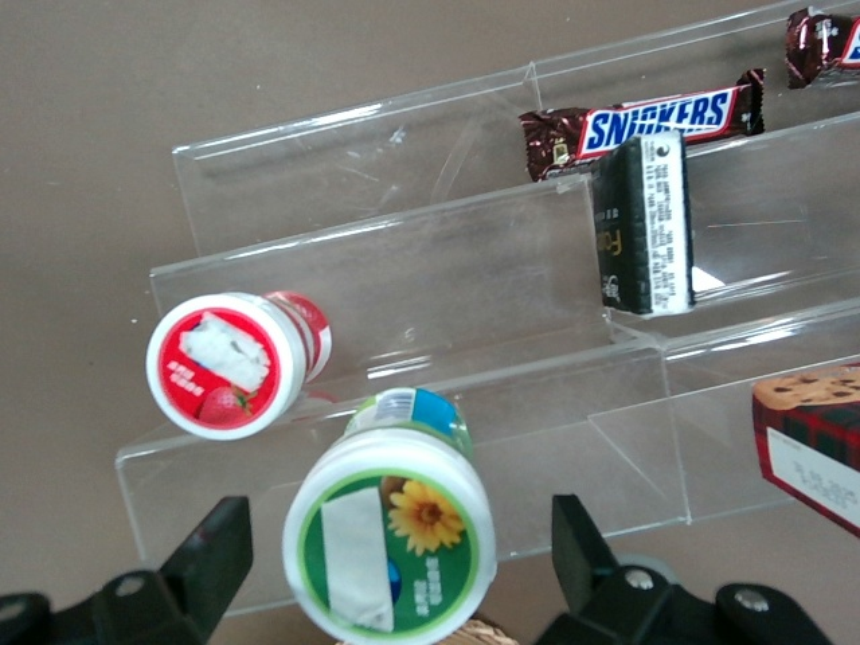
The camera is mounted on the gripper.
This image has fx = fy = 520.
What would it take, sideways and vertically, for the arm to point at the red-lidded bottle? left by 6.5 cm, then up by 3.4 cm
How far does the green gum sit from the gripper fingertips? roughly 2.7 cm
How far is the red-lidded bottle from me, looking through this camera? roughly 18.8 cm
